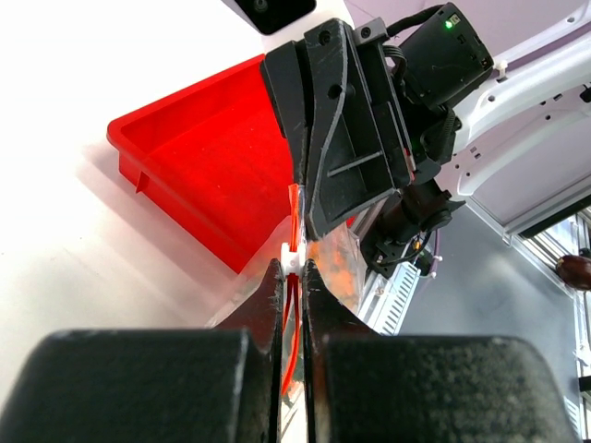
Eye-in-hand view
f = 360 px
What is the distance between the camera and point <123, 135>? About 41.6 cm
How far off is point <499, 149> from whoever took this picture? About 46.2 cm
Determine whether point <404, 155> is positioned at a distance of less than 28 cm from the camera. Yes
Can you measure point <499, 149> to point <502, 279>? About 38.5 cm
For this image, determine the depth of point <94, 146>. About 46.6 cm
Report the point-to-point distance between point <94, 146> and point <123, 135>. About 7.8 cm
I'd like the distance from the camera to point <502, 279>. About 73.5 cm
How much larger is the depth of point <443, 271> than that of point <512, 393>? About 62.8 cm
